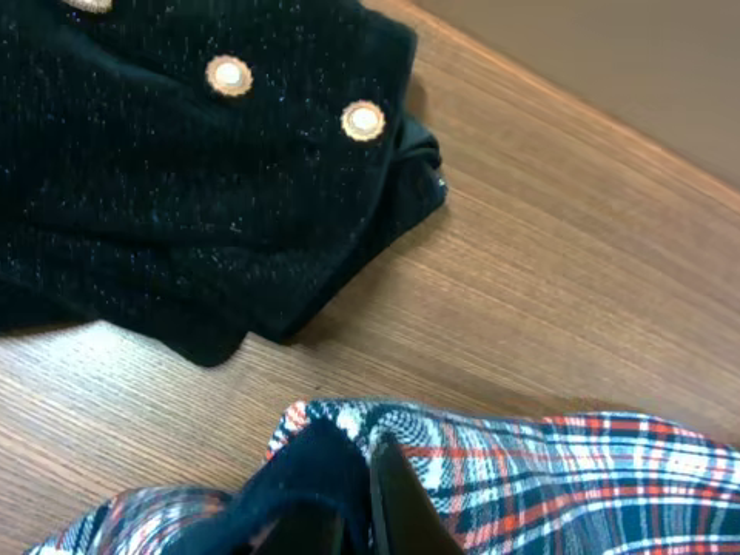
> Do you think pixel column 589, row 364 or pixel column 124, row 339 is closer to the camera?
Between pixel column 589, row 364 and pixel column 124, row 339, the one that comes first in depth is pixel column 124, row 339.
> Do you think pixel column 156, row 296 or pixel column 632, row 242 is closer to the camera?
Between pixel column 156, row 296 and pixel column 632, row 242, the one that comes first in depth is pixel column 156, row 296.
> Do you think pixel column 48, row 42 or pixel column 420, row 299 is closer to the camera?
Between pixel column 48, row 42 and pixel column 420, row 299, the one that comes first in depth is pixel column 48, row 42.
